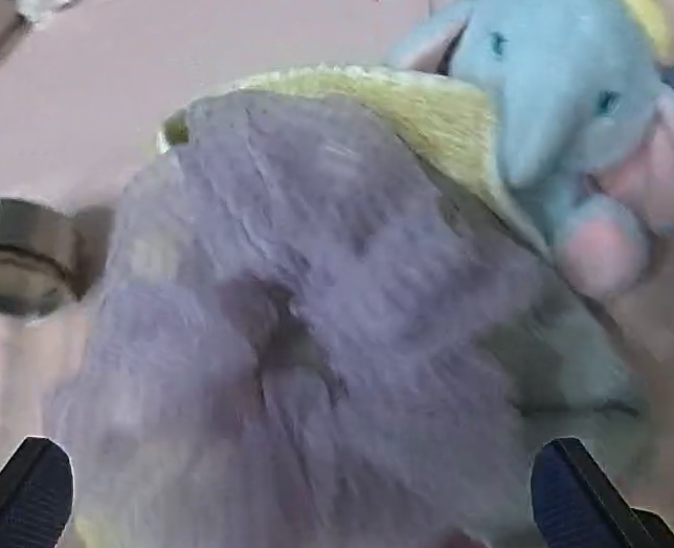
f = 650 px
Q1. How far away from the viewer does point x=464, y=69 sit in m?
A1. About 0.161 meters

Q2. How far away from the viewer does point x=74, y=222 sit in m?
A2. About 0.322 meters

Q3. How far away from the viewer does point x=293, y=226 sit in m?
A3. About 0.141 meters

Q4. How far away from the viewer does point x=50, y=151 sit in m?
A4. About 0.361 meters

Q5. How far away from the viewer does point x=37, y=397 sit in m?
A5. About 0.278 meters

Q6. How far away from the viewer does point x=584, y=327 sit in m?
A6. About 0.180 meters

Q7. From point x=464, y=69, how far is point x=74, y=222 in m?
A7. About 0.237 meters

